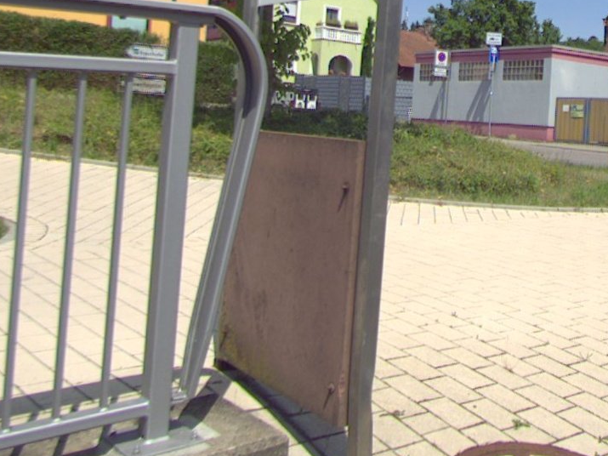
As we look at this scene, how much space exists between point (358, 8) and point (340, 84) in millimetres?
13157

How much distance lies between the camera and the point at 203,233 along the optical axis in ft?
21.7

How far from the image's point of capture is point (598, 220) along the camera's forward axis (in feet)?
28.2

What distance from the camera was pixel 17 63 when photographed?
2.34 m

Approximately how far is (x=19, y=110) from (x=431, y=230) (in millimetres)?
6128

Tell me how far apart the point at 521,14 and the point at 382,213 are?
4914 cm

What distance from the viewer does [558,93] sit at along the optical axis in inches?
1114

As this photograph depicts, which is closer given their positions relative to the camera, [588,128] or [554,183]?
[554,183]

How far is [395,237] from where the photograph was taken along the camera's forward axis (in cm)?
694

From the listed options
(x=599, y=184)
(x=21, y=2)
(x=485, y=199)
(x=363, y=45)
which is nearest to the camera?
(x=21, y=2)

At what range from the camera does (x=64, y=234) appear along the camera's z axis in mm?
6520

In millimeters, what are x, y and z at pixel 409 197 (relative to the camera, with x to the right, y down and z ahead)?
(1182, -312, 9350)

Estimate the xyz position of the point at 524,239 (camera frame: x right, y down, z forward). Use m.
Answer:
(1.90, 0.11, 7.19)

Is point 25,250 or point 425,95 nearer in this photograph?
point 25,250

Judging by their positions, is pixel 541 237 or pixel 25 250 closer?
pixel 25 250

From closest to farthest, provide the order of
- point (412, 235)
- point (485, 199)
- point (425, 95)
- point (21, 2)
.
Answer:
point (21, 2) → point (412, 235) → point (485, 199) → point (425, 95)

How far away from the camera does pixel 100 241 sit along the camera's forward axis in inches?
249

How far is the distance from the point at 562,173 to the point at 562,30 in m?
51.6

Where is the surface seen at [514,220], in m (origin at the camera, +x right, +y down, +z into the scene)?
(2.12, -0.06, 8.33)

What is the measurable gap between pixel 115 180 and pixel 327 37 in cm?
4332

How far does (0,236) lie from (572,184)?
7.36m

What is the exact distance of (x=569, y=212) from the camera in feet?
30.1

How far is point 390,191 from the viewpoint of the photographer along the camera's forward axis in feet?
32.2
